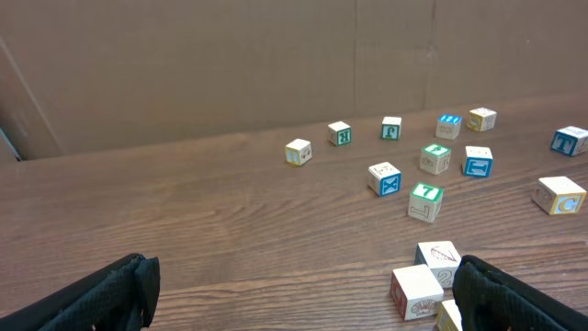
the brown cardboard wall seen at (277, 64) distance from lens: 22 inches
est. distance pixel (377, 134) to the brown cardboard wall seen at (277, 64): 9 inches
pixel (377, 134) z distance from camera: 21 inches
